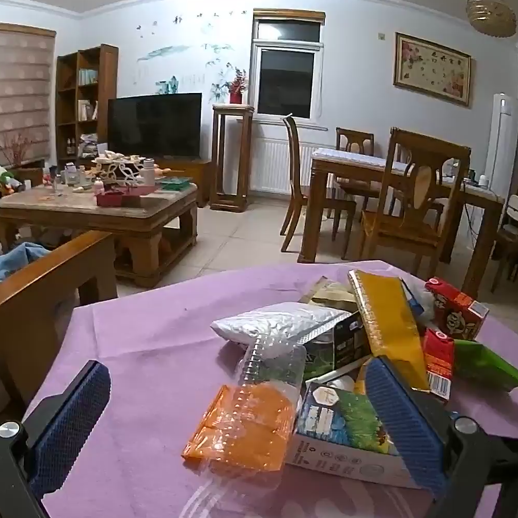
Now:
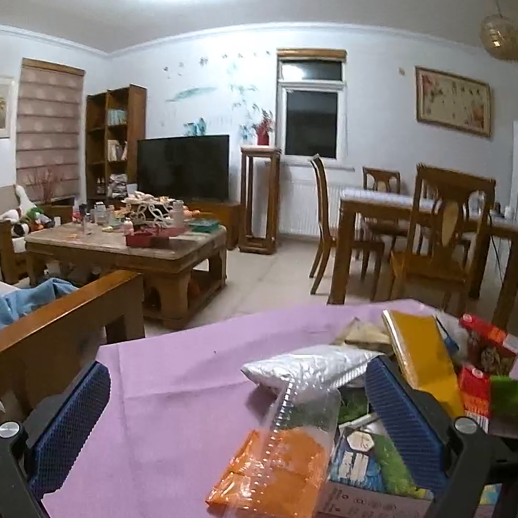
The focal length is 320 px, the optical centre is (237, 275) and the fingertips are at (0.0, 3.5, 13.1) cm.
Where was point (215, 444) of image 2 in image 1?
[188, 399]
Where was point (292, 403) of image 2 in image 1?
[259, 358]
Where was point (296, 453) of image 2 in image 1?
[264, 406]
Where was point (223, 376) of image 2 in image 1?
[195, 333]
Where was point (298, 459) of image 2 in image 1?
[267, 413]
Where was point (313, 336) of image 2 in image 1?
[282, 294]
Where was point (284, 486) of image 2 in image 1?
[254, 439]
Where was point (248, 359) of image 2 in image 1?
[218, 316]
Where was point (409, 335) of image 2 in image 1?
[374, 295]
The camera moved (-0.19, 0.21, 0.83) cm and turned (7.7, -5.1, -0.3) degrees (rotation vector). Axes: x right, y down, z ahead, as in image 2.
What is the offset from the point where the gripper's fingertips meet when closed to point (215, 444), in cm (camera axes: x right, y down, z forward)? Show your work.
In image 1: (188, 399)
Lens distortion: too large to triangulate
Depth by eye ≈ 20.8 cm
Right of the camera ≈ -1.6 cm
Down from the camera ≈ 12.2 cm
Offset = (right, down, depth) − fingertips = (-1.6, 12.2, 20.8) − (0.0, 3.5, 13.1) = (-1.6, 8.7, 7.7) cm
Between the fingers? no
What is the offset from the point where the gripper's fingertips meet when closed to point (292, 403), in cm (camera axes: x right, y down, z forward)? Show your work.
In image 1: (259, 358)
Lens distortion: small
Without the rotation = (259, 358) rotated by (-7.7, 5.1, 0.3) degrees = (289, 407)
Disparity in y = 407 − 403 = 4 px, too small to triangulate
Depth by eye ≈ 20.2 cm
Right of the camera ≈ 3.7 cm
Down from the camera ≈ 8.6 cm
Offset = (right, down, depth) − fingertips = (3.7, 8.6, 20.2) − (0.0, 3.5, 13.1) = (3.7, 5.1, 7.1) cm
Between the fingers? no
